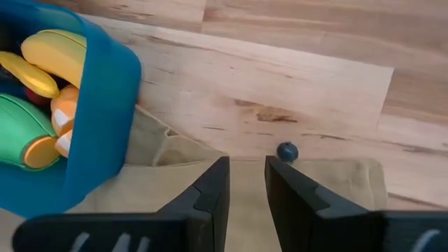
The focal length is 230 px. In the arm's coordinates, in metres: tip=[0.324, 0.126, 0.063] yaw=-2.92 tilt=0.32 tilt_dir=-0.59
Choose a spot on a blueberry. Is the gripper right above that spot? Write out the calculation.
Blueberry: at (287, 149)
Where the gripper would land: (262, 138)
Error right in the picture ≈ 0.018 m
Error up in the picture ≈ -0.005 m
Picture right, in the arm's axes = (cos(yaw), sin(yaw)) = (cos(-2.92), sin(-2.92)) = (-0.976, -0.220)
Picture up, in the arm's axes = (-sin(yaw), cos(yaw)) = (0.220, -0.976)
Move = error right × picture right + error up × picture up = 0.018 × (-0.976, -0.220) + (-0.005) × (0.220, -0.976) = (-0.019, 0.001) m
Goal = tip + move = (0.324, 0.126) + (-0.019, 0.001) = (0.305, 0.127) m
Distance to move = √((-0.019)² + 0.001²) = 0.019 m
Lined up (within 0.02 m)? 0.019 < 0.02, so yes
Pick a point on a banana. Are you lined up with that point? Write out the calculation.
Banana: at (54, 47)
Where the gripper would land: (262, 138)
Error right in the picture ≈ -0.148 m
Error up in the picture ≈ 0.068 m
Picture right, in the arm's axes = (cos(yaw), sin(yaw)) = (cos(-2.92), sin(-2.92)) = (-0.976, -0.220)
Picture up, in the arm's axes = (-sin(yaw), cos(yaw)) = (0.220, -0.976)
Move = error right × picture right + error up × picture up = -0.148 × (-0.976, -0.220) + 0.068 × (0.220, -0.976) = (0.159, -0.034) m
Goal = tip + move = (0.324, 0.126) + (0.159, -0.034) = (0.483, 0.092) m
Distance to move = √(0.159² + (-0.034)²) = 0.163 m
Lined up (within 0.02 m)? 0.163 ≥ 0.02, so no
